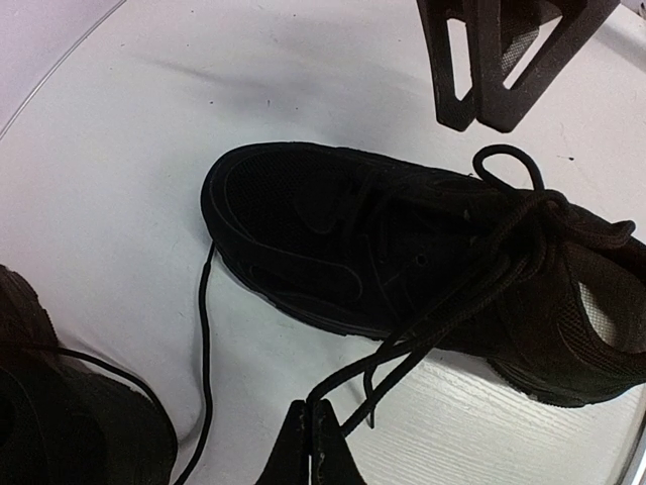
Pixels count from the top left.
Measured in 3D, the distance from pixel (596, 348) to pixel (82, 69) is 50.8 cm.
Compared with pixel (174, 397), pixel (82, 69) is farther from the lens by 12.7 cm.
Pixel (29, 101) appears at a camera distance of 31.6 cm.
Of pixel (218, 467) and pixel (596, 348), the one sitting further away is pixel (218, 467).
